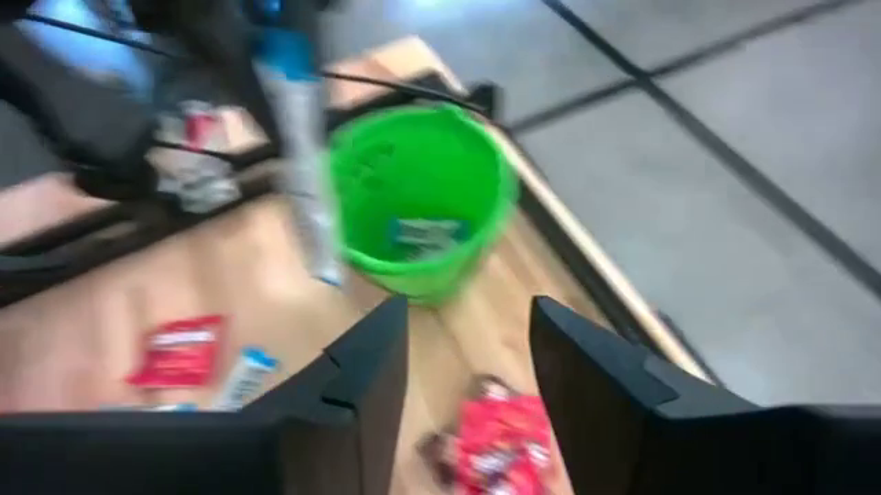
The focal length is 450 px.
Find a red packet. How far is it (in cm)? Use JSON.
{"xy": [182, 343], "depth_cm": 43.8}
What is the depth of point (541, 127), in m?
1.730
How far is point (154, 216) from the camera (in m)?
0.493
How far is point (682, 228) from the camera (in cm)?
143.7
